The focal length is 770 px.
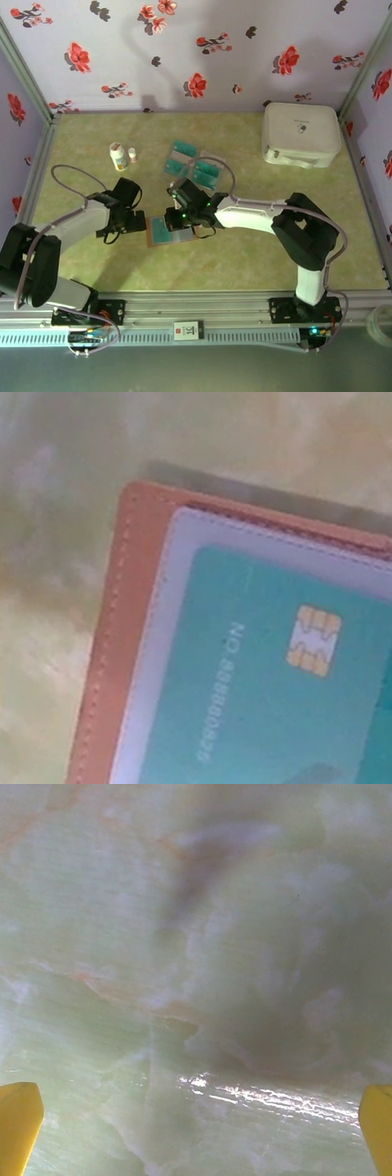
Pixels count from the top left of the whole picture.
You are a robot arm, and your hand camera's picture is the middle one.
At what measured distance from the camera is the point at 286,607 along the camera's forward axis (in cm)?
13.8

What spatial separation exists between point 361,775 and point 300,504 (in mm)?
51

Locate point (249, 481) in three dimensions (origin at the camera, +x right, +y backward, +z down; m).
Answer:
(0.011, -0.152, -0.021)

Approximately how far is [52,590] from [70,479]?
0.084 feet

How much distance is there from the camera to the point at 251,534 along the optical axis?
0.492 feet

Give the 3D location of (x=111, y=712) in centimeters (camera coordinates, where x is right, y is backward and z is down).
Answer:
(-1.8, -16.9, 2.7)

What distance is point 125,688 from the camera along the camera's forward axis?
6.59 inches

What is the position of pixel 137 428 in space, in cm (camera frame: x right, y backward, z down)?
(-1.2, -16.8, -3.4)

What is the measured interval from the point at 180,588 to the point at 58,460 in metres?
0.048

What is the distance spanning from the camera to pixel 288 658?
0.139 m

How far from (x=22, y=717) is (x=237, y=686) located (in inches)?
2.45

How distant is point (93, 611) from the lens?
174mm

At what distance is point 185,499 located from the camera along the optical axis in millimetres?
158

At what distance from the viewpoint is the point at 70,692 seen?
17.7cm

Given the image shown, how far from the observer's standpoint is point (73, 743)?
0.575ft

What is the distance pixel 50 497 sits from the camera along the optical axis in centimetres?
18.2

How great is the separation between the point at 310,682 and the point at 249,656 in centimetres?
1.5
